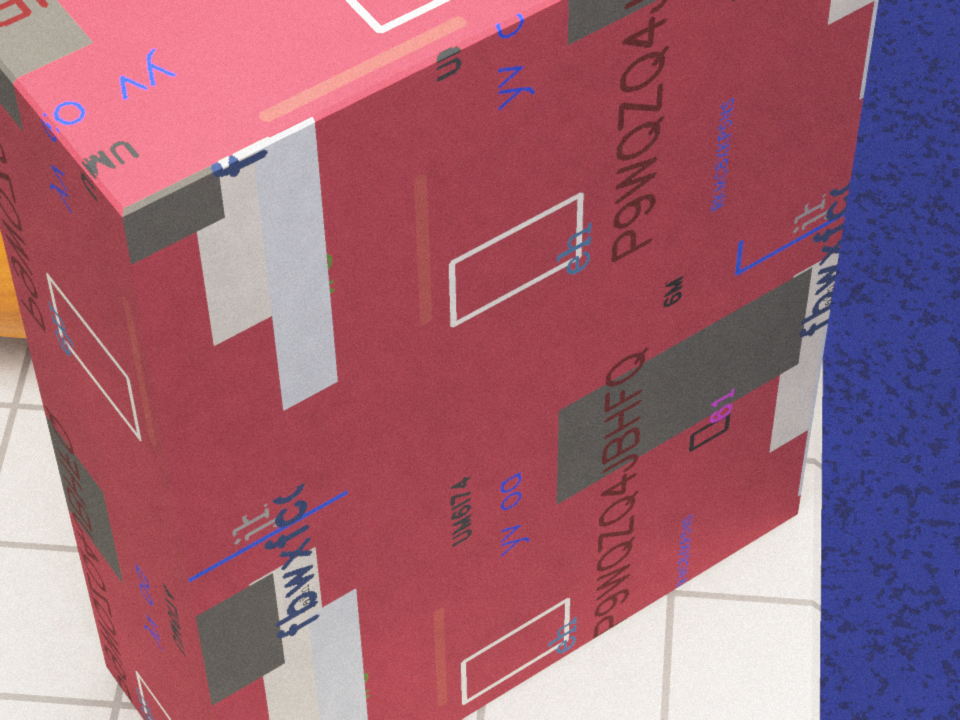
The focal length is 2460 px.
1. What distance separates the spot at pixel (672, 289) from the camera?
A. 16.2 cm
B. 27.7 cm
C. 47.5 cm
C
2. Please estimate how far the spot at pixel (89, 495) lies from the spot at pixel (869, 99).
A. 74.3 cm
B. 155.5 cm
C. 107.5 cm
B
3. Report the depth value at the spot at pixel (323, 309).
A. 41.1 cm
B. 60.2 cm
A
